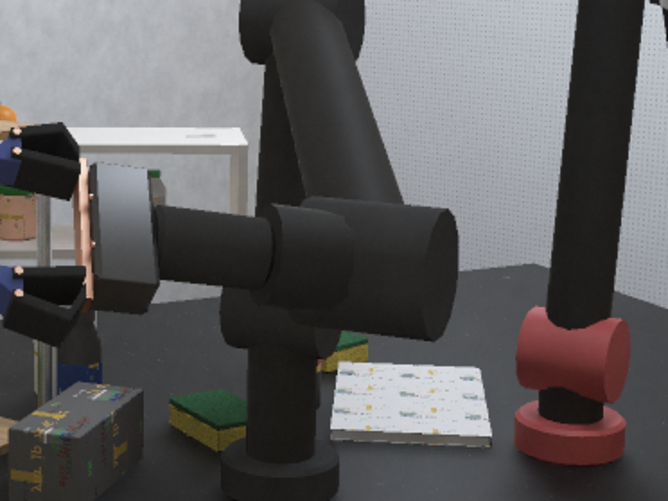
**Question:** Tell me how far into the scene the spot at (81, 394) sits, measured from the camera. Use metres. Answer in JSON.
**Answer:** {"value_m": 1.39}

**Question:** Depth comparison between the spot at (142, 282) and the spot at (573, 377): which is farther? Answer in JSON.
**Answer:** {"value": "spot at (573, 377)"}

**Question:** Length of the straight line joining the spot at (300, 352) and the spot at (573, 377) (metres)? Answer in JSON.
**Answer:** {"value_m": 0.29}

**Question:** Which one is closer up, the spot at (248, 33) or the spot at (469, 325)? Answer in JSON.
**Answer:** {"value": "spot at (248, 33)"}

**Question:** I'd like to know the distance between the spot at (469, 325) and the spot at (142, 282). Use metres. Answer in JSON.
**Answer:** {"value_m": 1.12}

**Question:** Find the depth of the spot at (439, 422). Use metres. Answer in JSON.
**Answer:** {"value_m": 1.52}

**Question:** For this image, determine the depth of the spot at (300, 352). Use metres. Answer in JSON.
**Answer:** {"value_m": 1.30}

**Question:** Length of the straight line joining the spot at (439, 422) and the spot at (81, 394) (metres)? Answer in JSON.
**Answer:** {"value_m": 0.36}

